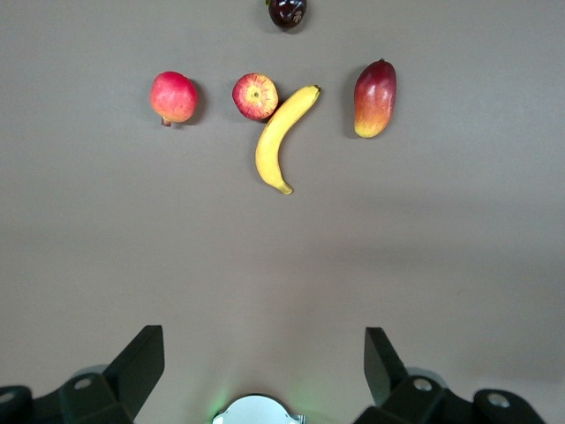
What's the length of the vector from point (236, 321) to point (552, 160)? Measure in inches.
26.0

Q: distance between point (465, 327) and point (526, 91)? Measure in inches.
17.7

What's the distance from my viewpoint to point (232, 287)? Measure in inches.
26.6

